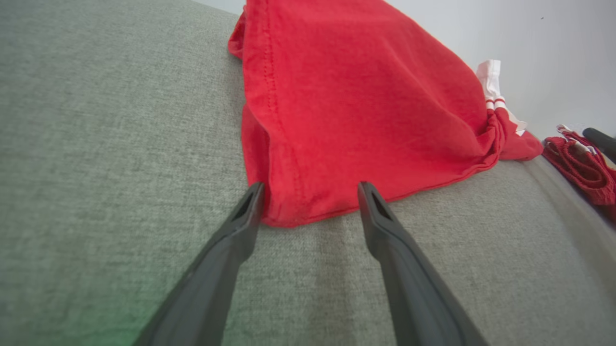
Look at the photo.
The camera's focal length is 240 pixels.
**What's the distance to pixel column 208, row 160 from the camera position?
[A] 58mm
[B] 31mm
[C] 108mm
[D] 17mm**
[C]

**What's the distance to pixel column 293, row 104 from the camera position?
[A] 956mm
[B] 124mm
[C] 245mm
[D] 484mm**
[B]

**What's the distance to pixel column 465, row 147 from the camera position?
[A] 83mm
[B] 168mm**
[B]

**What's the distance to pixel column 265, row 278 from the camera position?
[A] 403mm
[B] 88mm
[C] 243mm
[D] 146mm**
[B]

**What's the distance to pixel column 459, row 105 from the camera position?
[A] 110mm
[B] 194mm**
[B]

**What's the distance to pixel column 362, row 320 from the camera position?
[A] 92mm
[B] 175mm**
[A]

